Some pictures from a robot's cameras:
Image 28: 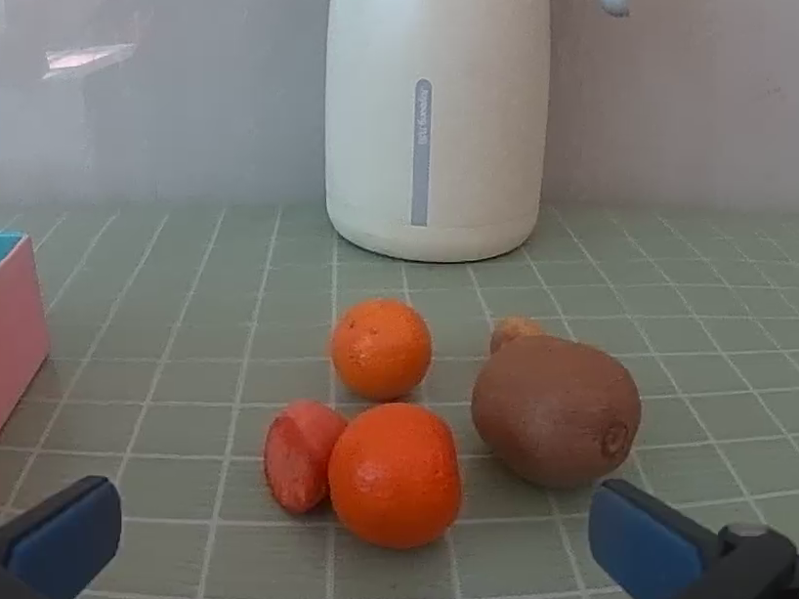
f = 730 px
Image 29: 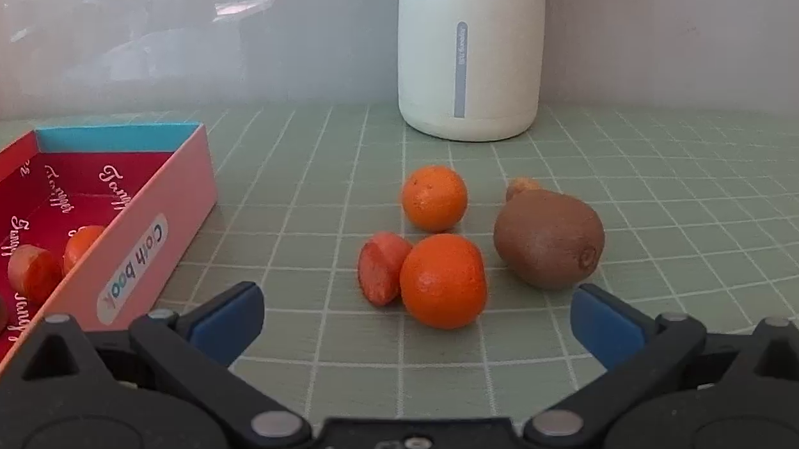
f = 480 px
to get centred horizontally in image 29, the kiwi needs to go left.
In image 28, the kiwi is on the right.
